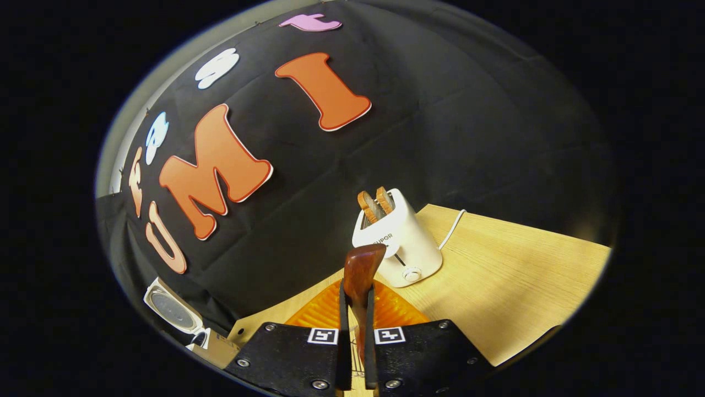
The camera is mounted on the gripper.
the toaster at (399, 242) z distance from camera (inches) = 10.9
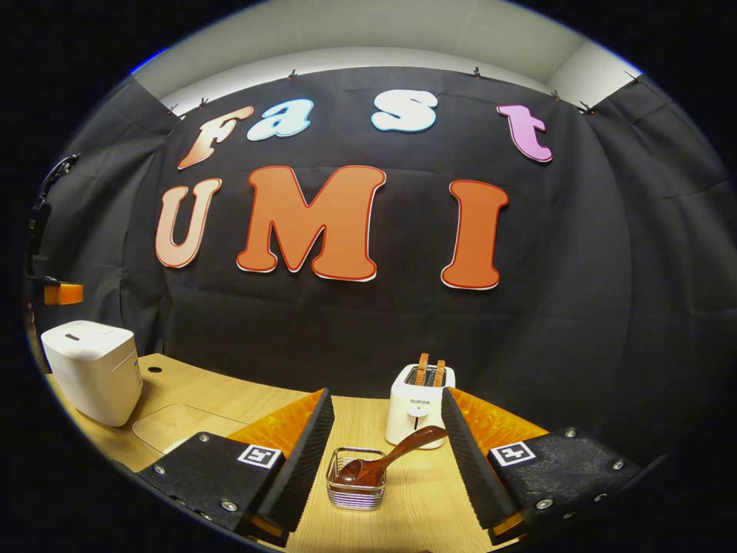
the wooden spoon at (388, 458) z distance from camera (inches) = 7.9
